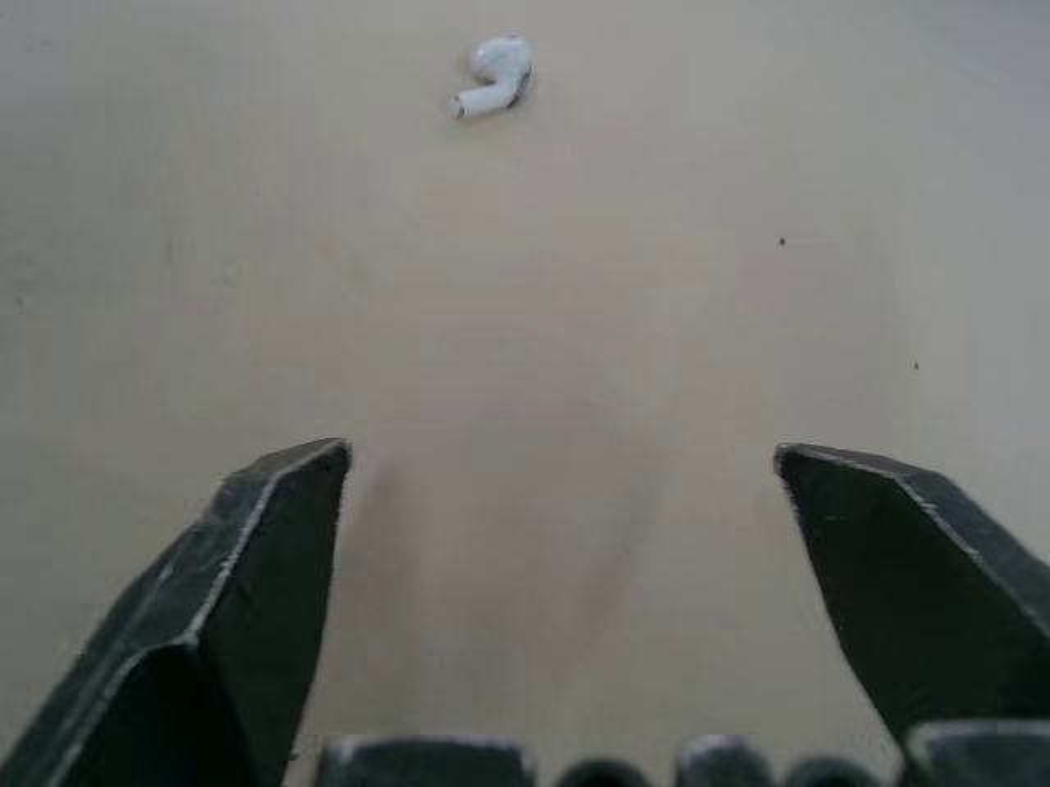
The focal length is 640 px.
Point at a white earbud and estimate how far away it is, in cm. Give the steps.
Pixel: (501, 61)
Edges: (471, 69), (524, 94)
Size in pixels = sqrt((524 - 471)**2 + (94 - 69)**2) = 59 px
Actual size ~ 1.6 cm
Distance from the camera = focal length * actual size / size in pixels = 640 * 1.6 / 59 = 17.4 cm
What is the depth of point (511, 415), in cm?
12.7
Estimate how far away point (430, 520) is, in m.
0.113
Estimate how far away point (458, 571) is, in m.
0.109
